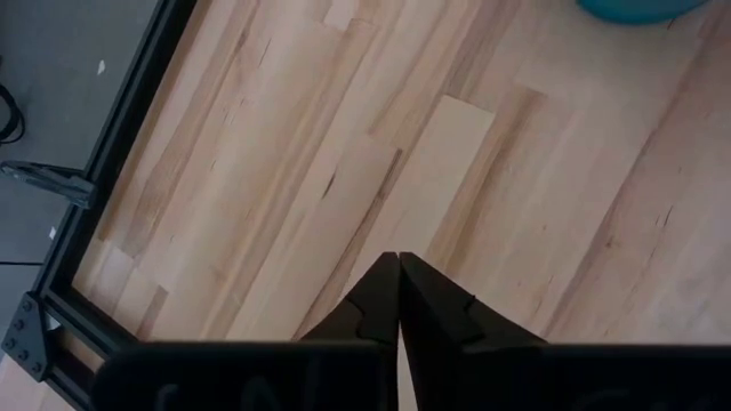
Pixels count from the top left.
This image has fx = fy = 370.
**State the lateral offset of the black frame rail located at 54,301 with respect to the gripper tips.
(1) 31.2 cm to the left (2) 31.2 cm to the right**
1

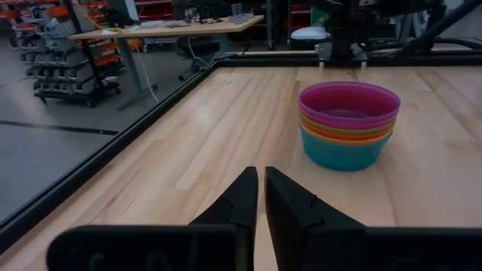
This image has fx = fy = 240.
**State the lateral offset of the yellow bowl located at 370,141 with respect to the gripper tips.
(1) 13.6 cm to the right (2) 13.6 cm to the left**
1

